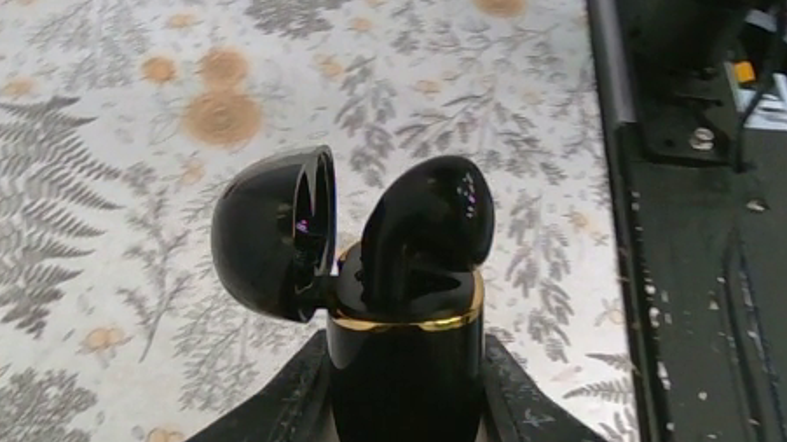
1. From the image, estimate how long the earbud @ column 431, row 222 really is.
2.0cm.
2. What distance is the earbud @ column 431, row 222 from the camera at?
10.1cm.
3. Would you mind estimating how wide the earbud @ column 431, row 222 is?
1.3cm.
